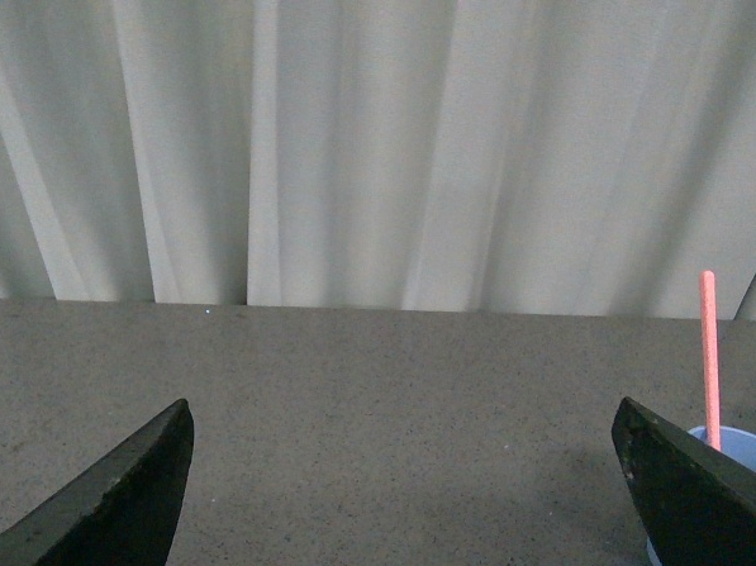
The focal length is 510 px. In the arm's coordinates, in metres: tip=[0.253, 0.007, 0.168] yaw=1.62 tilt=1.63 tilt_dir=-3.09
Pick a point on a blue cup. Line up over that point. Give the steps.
Blue cup: at (737, 442)
Where the gripper would land: below the image
Gap right in the image: about 0.261 m
Gap up in the image: about 0.186 m
Image right, in the arm's axes = (cos(yaw), sin(yaw)) = (cos(1.62), sin(1.62)) = (-0.049, 0.999)
Image up, in the arm's axes = (-sin(yaw), cos(yaw)) = (-0.999, -0.049)
Move = gap right * image right + gap up * image up = 0.261 * (-0.049, 0.999) + 0.186 * (-0.999, -0.049) = (-0.199, 0.252) m
Goal = tip + move = (0.253, 0.007) + (-0.199, 0.252) = (0.054, 0.259) m
Distance to move = sqrt((-0.199)^2 + 0.252^2) = 0.321 m
Already lined up (within 0.02 m)? 0.321 >= 0.02, so no
